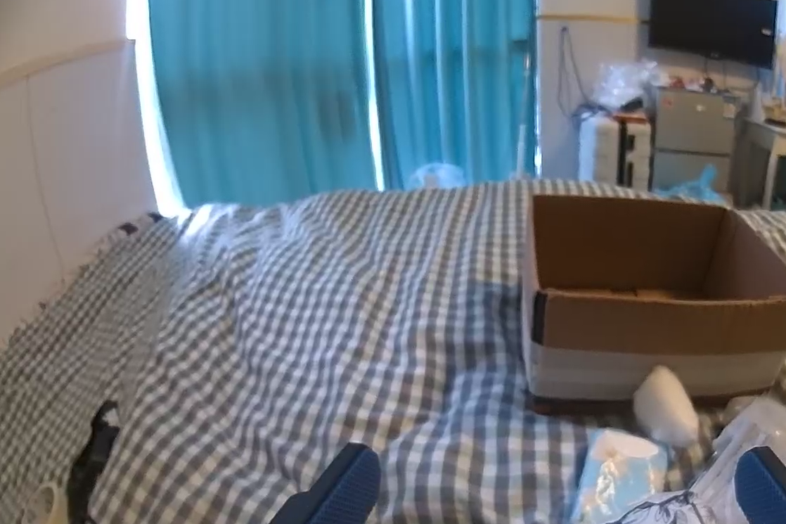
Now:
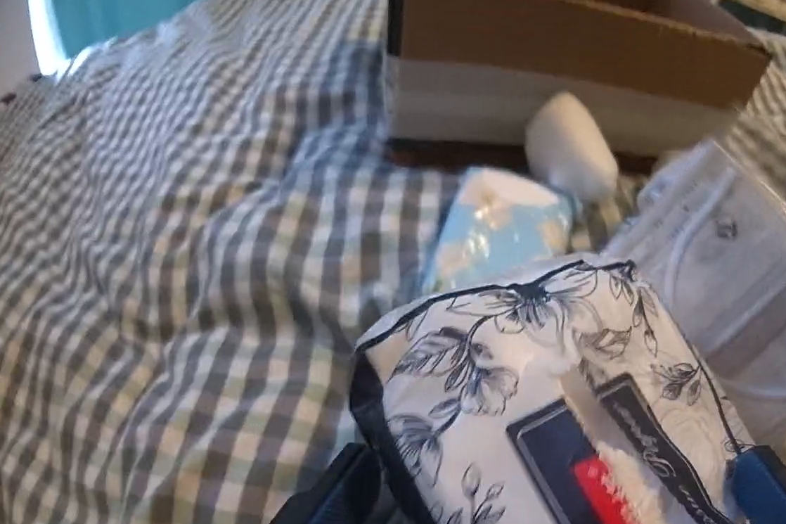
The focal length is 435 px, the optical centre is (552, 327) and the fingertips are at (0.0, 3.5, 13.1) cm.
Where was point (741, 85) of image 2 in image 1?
out of view
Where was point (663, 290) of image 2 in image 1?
[725, 518]
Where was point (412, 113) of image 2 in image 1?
[550, 382]
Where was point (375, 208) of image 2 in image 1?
[530, 455]
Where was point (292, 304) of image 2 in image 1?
[473, 520]
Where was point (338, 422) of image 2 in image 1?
out of view
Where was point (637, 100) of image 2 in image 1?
[711, 360]
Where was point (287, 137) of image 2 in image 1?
[441, 375]
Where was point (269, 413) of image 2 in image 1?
out of view
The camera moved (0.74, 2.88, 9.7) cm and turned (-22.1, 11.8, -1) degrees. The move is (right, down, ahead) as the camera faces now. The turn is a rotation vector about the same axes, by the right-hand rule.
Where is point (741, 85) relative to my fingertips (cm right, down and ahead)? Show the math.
Match in image 1: out of view, so can't triangulate
Depth by eye: about 20.9 cm
Right of the camera: about 11.1 cm
Down from the camera: about -14.2 cm
Offset = (right, down, depth) - fingertips = (11.1, -14.2, 20.9) - (0.0, 3.5, 13.1) = (11.1, -17.7, 7.8) cm
Between the fingers? no
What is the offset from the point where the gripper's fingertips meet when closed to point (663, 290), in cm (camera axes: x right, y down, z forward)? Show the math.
Match in image 1: (725, 518)
Lens distortion: too large to triangulate
Depth by eye: about 14.5 cm
Right of the camera = (x - centre x) * depth / focal length = (663 - 552) * 14.5 / 435 = 3.7 cm
Down from the camera = (y - centre y) * depth / focal length = (290 - 327) * 14.5 / 435 = -1.2 cm
Offset = (right, down, depth) - fingertips = (3.7, -1.2, 14.5) - (0.0, 3.5, 13.1) = (3.7, -4.7, 1.4) cm
Between the fingers? no
